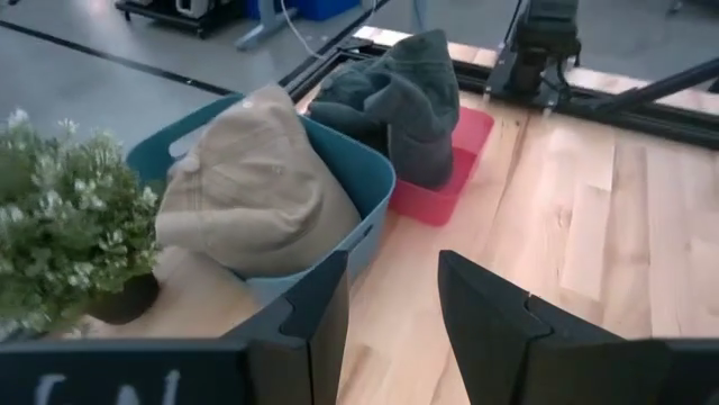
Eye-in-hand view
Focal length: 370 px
In this image, the depth of the point at (410, 207) is roughly 0.48 meters.
Measured from the camera, the closer of the point at (309, 330) and the point at (137, 25) is the point at (309, 330).
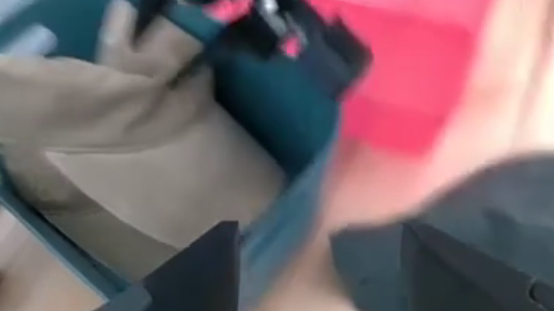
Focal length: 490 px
In this image, the depth of the point at (264, 254) is roughly 0.29 meters.
Measured from the camera, the closer of the point at (512, 103) and the point at (78, 140) is the point at (78, 140).
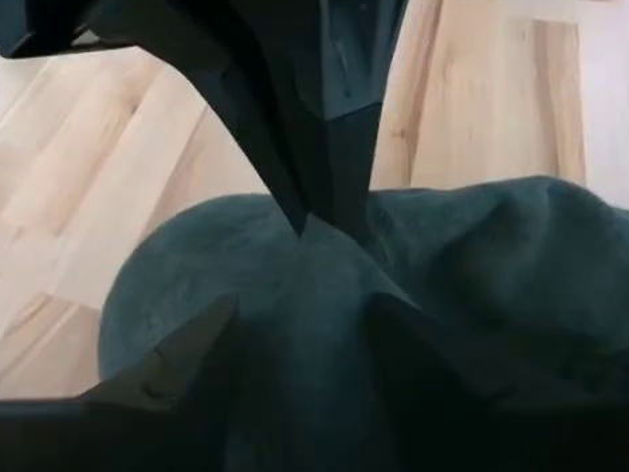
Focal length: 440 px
In this image, the depth of the point at (298, 449) is roughly 0.10 meters.
Measured from the camera, the closer of the point at (262, 224) and the point at (66, 278) is the point at (262, 224).
